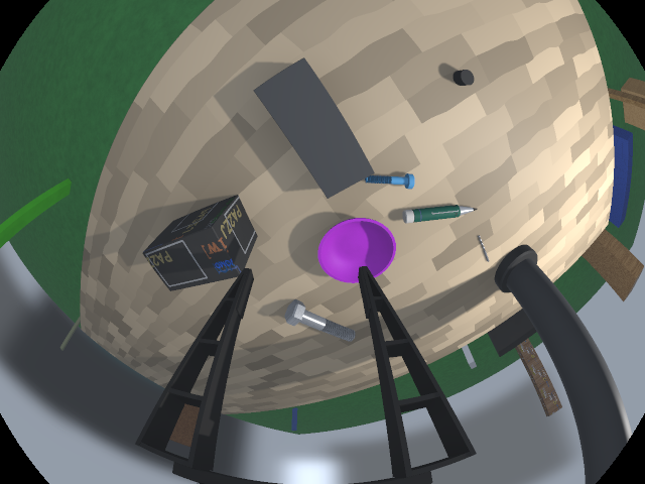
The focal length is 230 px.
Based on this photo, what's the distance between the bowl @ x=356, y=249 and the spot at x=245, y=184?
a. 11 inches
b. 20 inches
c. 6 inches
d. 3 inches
c
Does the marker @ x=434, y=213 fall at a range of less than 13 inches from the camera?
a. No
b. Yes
b
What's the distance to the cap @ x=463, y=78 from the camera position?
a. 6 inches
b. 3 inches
a
